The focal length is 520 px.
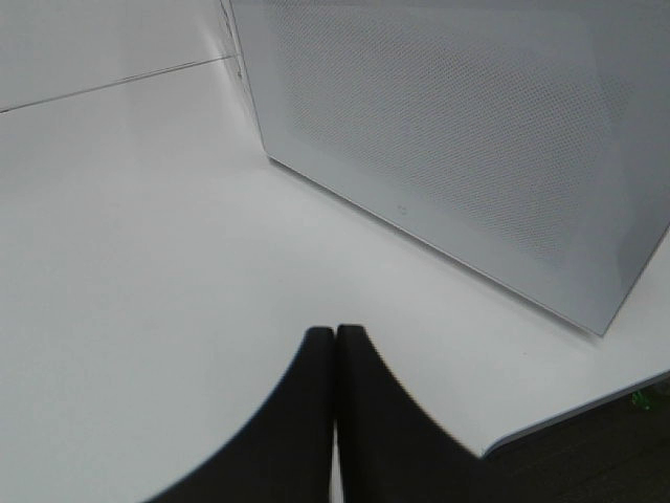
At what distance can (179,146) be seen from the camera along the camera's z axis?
578 mm

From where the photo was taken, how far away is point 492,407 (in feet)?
1.177

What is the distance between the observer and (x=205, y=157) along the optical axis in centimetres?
56.0

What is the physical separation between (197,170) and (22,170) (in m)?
0.198

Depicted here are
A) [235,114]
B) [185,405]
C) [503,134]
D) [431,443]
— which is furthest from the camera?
[235,114]

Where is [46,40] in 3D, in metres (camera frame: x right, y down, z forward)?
(-0.348, -0.229, 0.634)

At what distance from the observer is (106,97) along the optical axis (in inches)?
25.62

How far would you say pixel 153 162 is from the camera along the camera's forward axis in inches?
22.09

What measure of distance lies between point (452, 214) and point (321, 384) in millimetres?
316

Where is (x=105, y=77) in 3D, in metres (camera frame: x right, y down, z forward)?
(-0.299, -0.199, 0.685)

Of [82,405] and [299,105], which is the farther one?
[299,105]

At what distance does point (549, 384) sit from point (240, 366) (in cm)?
22.4

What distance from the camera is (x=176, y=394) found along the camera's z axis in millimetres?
384

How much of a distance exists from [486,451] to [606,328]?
11.6cm

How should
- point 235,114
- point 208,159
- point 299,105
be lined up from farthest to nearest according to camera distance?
point 235,114 → point 208,159 → point 299,105

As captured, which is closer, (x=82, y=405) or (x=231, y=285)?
(x=82, y=405)

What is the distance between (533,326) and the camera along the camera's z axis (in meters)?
0.396

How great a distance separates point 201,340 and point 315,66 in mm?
231

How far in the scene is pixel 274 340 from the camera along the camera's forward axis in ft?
1.333

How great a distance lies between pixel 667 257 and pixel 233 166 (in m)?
0.408

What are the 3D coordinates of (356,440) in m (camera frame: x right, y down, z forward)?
(0.003, 0.030, 0.075)

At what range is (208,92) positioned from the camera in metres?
0.640

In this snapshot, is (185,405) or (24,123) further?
(24,123)
